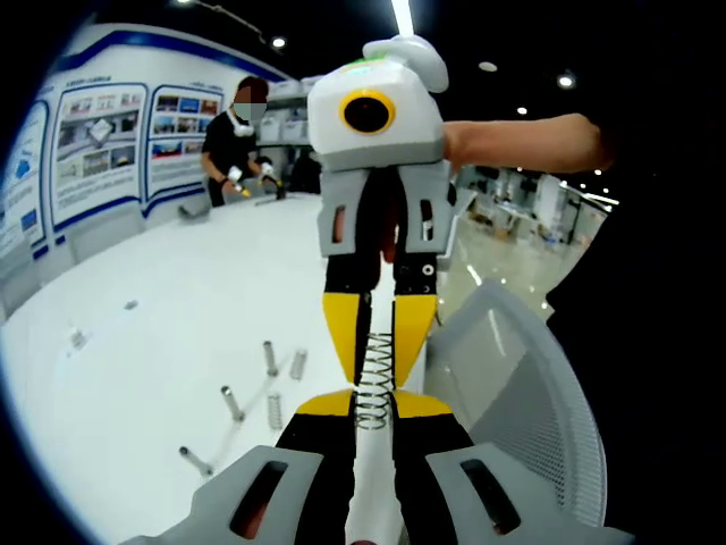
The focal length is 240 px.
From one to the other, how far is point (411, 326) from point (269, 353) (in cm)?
23.4

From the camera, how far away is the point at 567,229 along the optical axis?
4307 millimetres

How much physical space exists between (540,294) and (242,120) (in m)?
3.732

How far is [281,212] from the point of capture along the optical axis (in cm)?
114.8

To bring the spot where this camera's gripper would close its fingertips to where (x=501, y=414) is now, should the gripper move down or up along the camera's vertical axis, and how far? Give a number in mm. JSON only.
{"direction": "down", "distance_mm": 97}

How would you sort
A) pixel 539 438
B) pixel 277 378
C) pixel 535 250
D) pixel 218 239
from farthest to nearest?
1. pixel 535 250
2. pixel 218 239
3. pixel 277 378
4. pixel 539 438

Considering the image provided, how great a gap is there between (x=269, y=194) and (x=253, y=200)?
266 mm

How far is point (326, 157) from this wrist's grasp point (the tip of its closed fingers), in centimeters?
13.3

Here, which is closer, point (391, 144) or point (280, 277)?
point (391, 144)

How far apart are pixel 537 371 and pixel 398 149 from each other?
0.255 metres

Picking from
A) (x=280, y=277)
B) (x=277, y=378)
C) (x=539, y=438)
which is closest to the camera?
(x=539, y=438)

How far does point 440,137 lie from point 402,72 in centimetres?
4.4

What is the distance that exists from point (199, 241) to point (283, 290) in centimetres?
47.3

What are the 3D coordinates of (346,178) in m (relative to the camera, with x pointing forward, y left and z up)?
(0.140, 0.013, 0.061)

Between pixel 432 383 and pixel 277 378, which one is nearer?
pixel 277 378

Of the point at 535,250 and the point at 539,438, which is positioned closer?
the point at 539,438

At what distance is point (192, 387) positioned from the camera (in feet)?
0.778

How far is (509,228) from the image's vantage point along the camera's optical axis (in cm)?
473.8

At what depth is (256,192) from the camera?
1.525 metres

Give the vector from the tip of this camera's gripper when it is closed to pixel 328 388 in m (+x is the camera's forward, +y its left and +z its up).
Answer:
(0.178, 0.055, -0.089)

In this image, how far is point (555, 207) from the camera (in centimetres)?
441.2

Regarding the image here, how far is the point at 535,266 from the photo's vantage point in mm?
3535

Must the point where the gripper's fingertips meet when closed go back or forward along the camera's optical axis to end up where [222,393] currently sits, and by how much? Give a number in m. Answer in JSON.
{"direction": "forward", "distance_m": 0.078}

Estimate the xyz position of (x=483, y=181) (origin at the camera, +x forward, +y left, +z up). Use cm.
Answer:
(527.4, -297.8, 247.1)

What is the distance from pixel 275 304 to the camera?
446 millimetres

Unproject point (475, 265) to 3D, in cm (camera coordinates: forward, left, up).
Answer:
(324.0, -157.7, 18.8)

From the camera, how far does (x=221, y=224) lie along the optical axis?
0.886m
